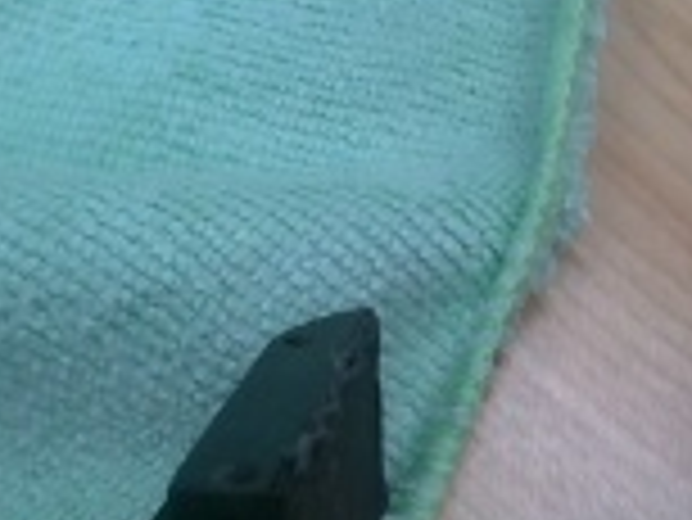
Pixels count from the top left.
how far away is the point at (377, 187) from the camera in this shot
4.1 in.

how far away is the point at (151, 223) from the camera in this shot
3.9 in.

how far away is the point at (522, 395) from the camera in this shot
4.4 in.

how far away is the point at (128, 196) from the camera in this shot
4.0 in.

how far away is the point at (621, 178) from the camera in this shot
4.8 in.

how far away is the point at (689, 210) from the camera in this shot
4.7 in.

